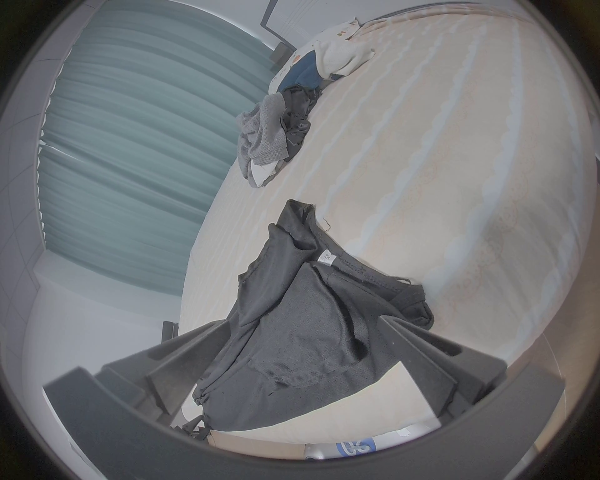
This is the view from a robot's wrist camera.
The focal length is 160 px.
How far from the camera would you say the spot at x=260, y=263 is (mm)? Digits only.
254
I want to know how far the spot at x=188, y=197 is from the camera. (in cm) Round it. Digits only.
142
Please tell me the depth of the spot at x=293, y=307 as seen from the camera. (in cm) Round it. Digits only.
17
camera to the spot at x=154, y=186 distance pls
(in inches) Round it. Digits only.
47
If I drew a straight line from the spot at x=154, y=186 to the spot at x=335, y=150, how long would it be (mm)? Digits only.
1812
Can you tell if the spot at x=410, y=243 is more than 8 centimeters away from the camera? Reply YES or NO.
YES
